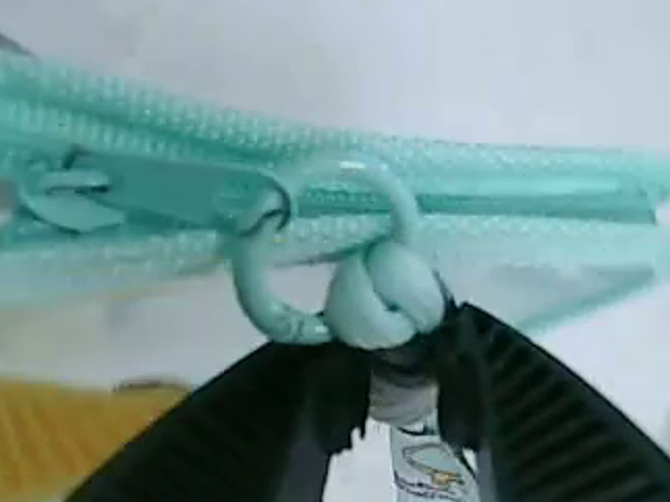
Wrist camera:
**Tell me which of point (563, 488) and point (67, 166) sits nearer to the lens.**
Point (563, 488) is the nearer one.

**Next: point (71, 324) or point (355, 382), which is closer to the camera?**
It's point (355, 382).

**From this vantage point, how far off is point (48, 210)?**
I'd estimate 131 mm.

**Check if point (15, 361) is closer to camera than point (281, 486).**
no

**How far off is point (48, 210) from point (67, 166)?**
approx 6 mm

